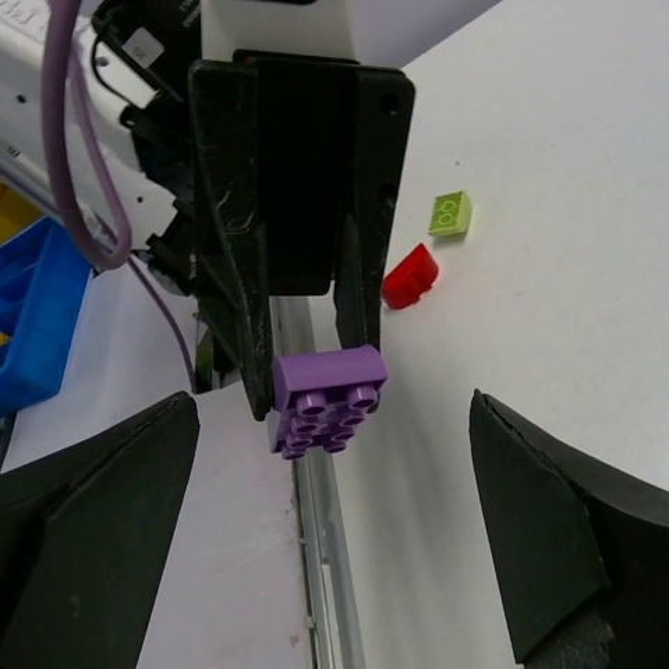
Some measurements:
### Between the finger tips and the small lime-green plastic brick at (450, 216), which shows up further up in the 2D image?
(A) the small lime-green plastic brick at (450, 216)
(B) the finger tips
A

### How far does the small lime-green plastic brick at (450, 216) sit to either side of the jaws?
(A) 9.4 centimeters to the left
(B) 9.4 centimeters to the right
B

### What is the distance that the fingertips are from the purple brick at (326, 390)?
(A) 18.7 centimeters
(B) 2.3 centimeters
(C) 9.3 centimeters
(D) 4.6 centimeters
B

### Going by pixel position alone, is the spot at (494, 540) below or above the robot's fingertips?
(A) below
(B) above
A

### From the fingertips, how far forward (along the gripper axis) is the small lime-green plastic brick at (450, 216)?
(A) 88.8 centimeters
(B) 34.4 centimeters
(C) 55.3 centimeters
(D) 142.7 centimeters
B

